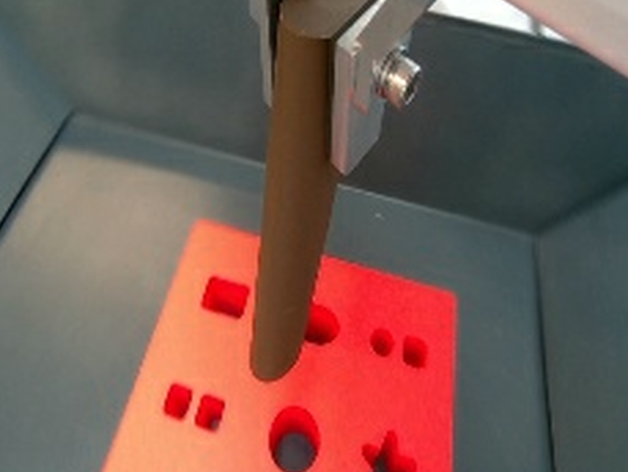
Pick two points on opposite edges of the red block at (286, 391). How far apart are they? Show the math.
Actual span ~ 23.1 cm
Edges: (136, 388), (451, 395)
Span in the image = sqrt((451 - 136)**2 + (395 - 388)**2) = 315 px
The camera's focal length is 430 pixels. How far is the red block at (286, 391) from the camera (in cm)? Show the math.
Depth = focal length * actual span / span in the image = 430 * 23.1 / 315 = 31.5 cm
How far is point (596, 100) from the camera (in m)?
0.362
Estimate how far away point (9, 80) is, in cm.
45.3
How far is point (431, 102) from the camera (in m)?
0.402
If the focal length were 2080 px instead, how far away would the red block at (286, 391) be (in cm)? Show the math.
Depth = focal length * actual span / span in the image = 2080 * 23.1 / 315 = 152.5 cm
